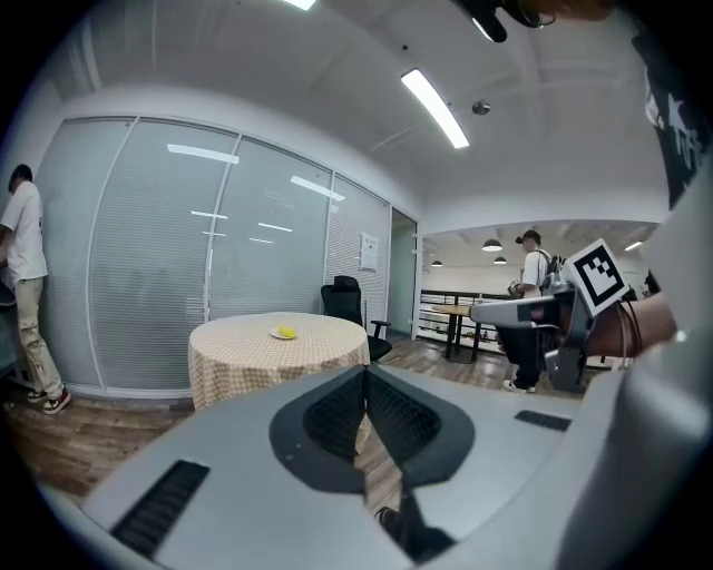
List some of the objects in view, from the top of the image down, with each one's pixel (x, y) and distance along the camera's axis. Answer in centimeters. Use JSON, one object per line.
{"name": "black pendant lamp", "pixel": [491, 245], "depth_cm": 284.3}
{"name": "black office chair", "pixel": [342, 300], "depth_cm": 174.7}
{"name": "wooden table", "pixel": [456, 313], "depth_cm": 192.8}

